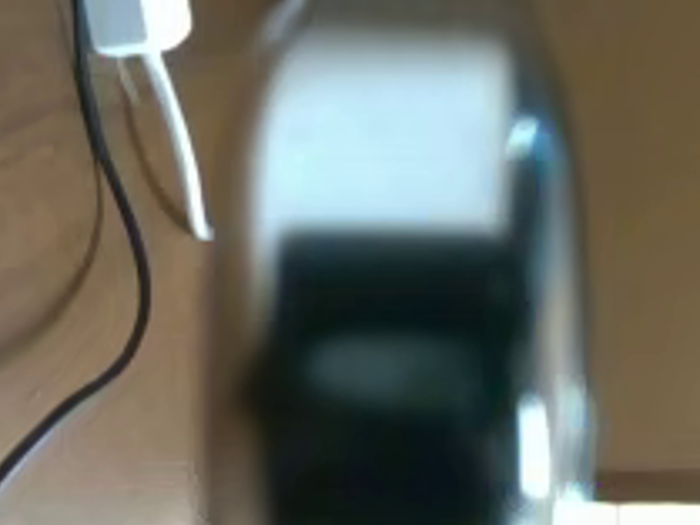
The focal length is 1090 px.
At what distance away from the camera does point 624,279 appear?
2.708 ft

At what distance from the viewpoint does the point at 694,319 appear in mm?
822

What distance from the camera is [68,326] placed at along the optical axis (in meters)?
0.398

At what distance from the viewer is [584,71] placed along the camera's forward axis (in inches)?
31.00

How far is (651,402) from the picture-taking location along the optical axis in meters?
0.851

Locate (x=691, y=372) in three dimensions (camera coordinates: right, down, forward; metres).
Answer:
(0.269, 0.087, 0.835)

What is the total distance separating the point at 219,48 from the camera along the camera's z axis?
58.9cm

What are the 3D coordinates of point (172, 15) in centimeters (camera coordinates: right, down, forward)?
(-7.2, -10.2, 45.8)

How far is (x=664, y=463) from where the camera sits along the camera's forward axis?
0.865 meters

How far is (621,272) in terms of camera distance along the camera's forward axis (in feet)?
2.705

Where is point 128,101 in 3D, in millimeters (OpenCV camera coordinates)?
(-92, -68, 468)

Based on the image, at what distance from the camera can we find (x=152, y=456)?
18.13 inches
